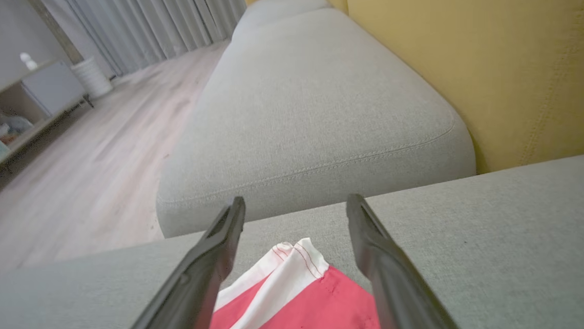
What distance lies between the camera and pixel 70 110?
2644 millimetres

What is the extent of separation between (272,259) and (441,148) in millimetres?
301

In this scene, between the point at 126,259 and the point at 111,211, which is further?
the point at 111,211

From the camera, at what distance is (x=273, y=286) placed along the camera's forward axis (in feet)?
0.64

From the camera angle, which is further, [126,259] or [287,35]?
[287,35]

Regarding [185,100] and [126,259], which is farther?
[185,100]

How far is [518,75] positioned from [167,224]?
1.832 ft

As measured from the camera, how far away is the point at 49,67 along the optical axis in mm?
2113

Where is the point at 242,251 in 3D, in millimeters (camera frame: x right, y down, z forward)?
(-51, 91, 257)

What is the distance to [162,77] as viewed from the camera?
2603mm

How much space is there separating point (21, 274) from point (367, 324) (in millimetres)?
463

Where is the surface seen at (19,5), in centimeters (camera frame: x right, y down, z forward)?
(-255.8, -150.5, 230.9)

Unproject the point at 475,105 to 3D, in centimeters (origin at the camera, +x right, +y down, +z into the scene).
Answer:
(28.4, -9.2, 39.4)

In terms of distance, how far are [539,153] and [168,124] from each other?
5.566 ft

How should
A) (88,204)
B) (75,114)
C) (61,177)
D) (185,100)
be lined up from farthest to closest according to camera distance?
(75,114) → (185,100) → (61,177) → (88,204)

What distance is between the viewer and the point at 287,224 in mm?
282

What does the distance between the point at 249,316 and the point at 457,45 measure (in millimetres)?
488

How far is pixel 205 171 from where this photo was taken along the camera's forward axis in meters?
0.43

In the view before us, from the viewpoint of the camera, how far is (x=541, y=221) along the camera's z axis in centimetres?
19.9

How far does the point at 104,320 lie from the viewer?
0.23 m

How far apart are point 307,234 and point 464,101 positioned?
35.8cm

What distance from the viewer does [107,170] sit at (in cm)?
135.3

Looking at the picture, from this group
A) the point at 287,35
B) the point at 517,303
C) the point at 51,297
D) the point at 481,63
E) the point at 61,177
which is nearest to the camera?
the point at 517,303
